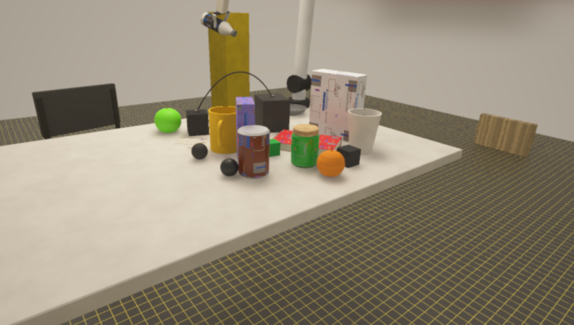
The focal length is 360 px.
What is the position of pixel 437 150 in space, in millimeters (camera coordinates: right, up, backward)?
(444, 35, -1071)

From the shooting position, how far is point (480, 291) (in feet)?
5.969

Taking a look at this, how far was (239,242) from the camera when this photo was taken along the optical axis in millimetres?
630

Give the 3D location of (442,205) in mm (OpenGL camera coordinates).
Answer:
(1136, -314, -2657)

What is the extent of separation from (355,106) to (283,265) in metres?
1.165

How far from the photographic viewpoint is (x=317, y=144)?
0.903 m

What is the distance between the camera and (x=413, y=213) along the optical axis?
253.2 centimetres

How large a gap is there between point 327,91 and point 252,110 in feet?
1.102

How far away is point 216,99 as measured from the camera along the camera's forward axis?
256.3 centimetres

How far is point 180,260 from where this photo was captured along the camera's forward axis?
0.562 m

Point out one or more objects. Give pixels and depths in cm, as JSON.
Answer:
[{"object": "cup", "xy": [363, 128], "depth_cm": 97.8}, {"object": "bottle", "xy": [220, 25], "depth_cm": 168.3}, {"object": "can", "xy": [253, 151], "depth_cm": 81.6}, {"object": "mug", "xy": [223, 129], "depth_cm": 96.3}]

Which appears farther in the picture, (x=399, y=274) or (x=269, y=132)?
(x=399, y=274)

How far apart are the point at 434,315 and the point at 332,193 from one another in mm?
1222

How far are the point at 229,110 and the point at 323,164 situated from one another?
34.6cm

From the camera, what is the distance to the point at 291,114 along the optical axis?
137.3cm

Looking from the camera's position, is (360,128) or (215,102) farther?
(215,102)

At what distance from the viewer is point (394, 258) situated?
6.727 ft
